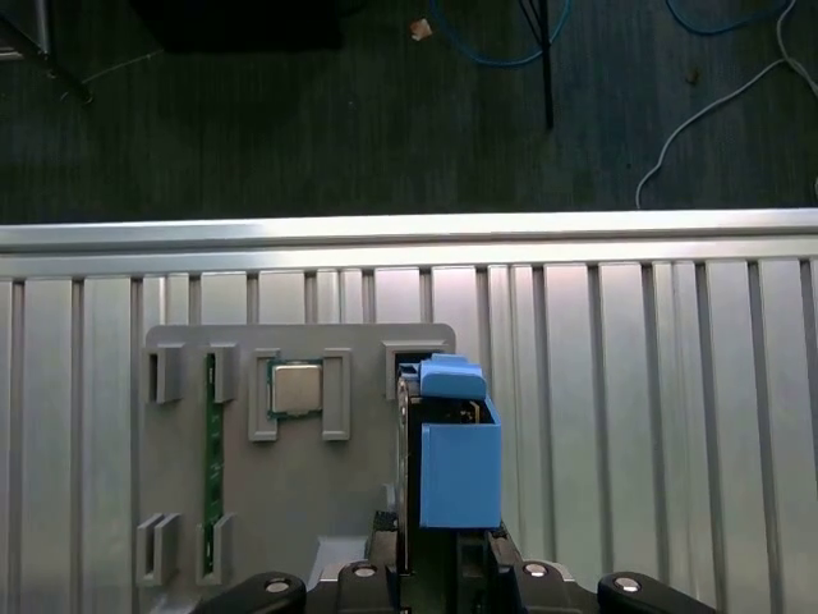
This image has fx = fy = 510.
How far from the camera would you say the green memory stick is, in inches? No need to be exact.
12 in

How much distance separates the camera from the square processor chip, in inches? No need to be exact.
13 in

